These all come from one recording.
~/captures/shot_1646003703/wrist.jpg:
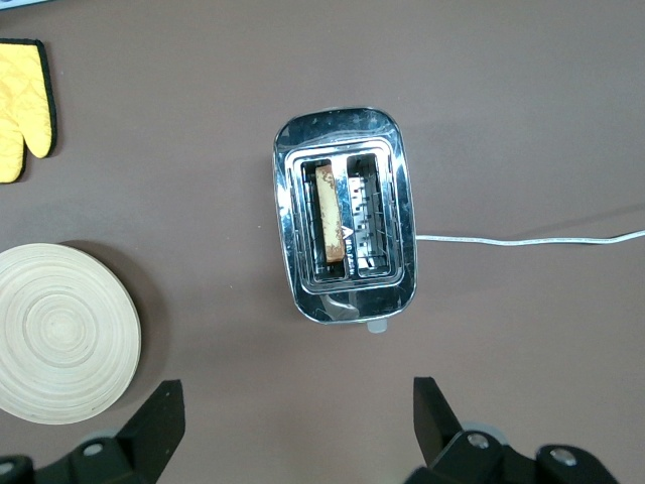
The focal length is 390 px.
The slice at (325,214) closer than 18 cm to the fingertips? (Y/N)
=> N.
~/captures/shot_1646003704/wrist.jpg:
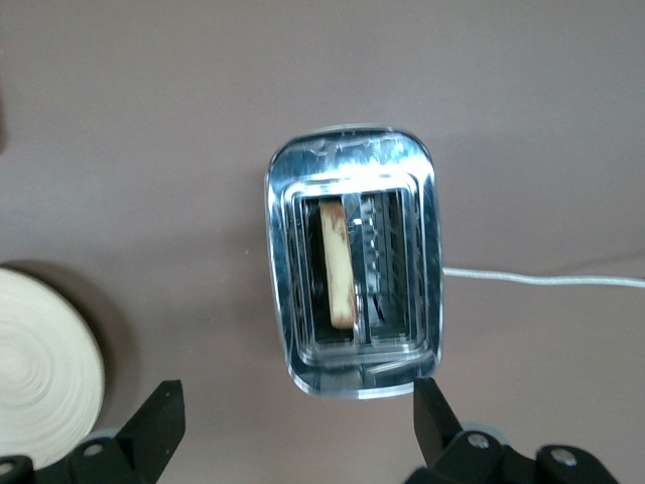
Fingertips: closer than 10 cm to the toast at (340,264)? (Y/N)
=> N.
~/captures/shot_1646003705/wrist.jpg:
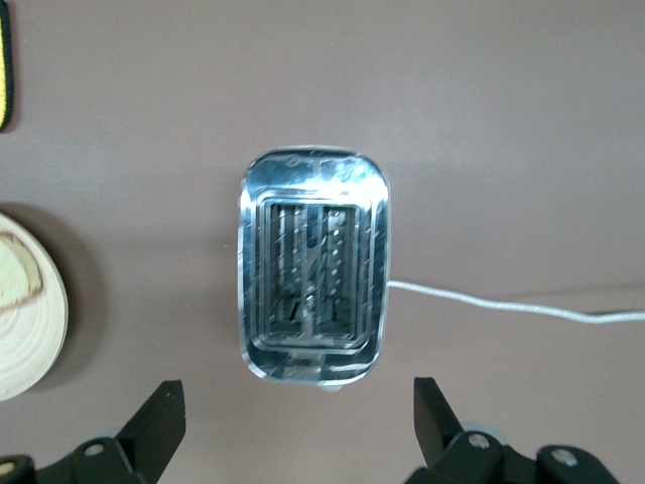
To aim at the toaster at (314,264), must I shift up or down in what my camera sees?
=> Up.
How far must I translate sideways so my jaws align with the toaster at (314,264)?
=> 0.3 cm to the right.
